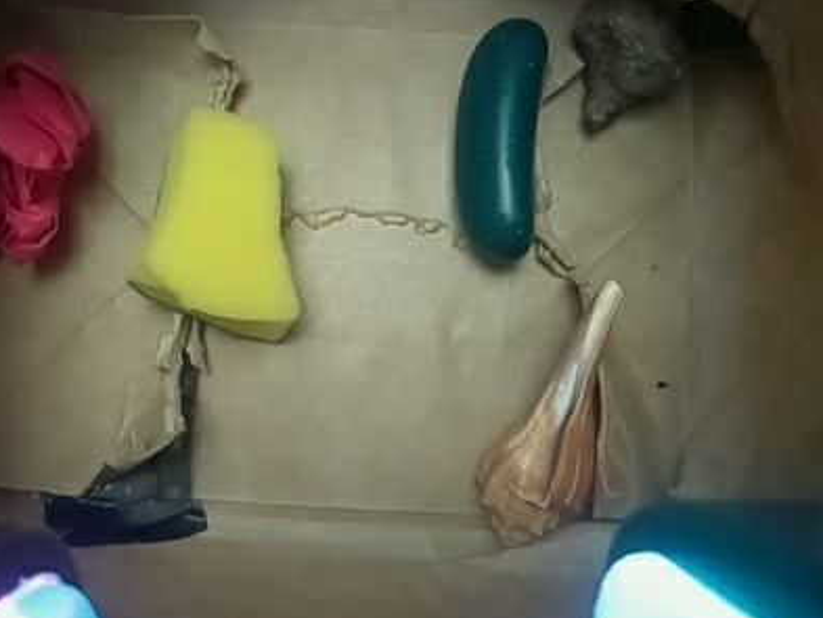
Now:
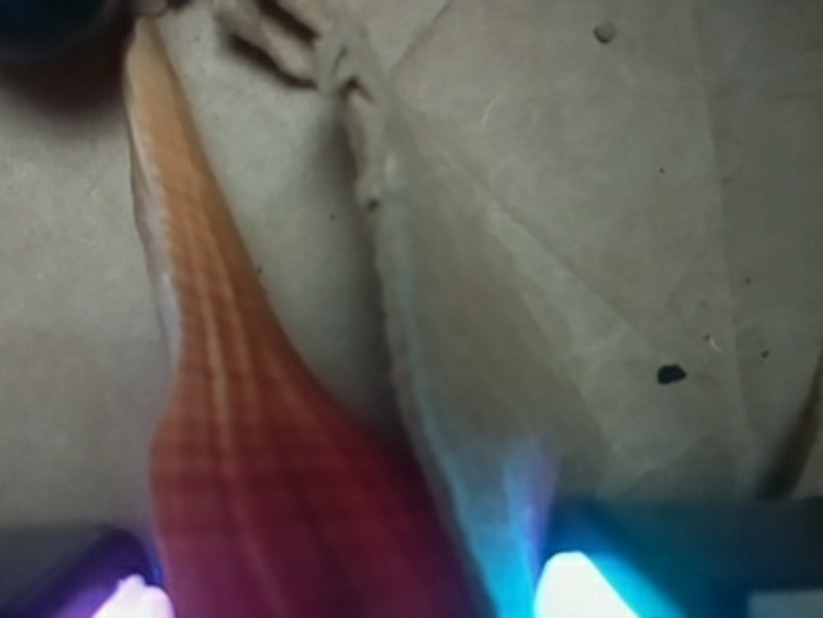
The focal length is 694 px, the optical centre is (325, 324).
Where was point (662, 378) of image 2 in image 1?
[658, 385]
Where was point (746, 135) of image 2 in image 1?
[701, 307]
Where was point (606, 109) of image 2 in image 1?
[650, 293]
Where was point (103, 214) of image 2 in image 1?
[493, 306]
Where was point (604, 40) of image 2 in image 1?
[653, 270]
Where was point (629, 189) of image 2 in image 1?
[654, 320]
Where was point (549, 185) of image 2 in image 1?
[627, 315]
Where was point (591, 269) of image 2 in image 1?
[637, 344]
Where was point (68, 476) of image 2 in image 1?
[472, 377]
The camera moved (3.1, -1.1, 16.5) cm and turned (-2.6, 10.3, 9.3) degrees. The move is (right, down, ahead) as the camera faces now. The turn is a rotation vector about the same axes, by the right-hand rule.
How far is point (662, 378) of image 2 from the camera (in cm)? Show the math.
In image 1: (658, 385)
Lens distortion: small
Without the rotation = (658, 385) rotated by (2.6, -10.3, -9.3) degrees = (518, 309)
Disparity in x = 518 - 662 = -144 px
Pixels from centre = 518 - 325 = 193 px
Depth = (focal length * move right - pixels from centre * move ahead) / disparity = (694 * 3.1 - 193 * 16.5) / (-144) = (2151.4 - 3184.5) / (-144) = -1033.1 / (-144) = 7.2 cm
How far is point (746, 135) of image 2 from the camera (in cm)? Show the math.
In image 1: (701, 307)
Lens distortion: too large to triangulate
Depth: about 7.5 cm
